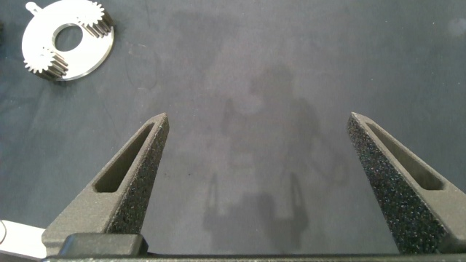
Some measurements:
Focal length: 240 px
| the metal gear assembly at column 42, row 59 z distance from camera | 326 mm |
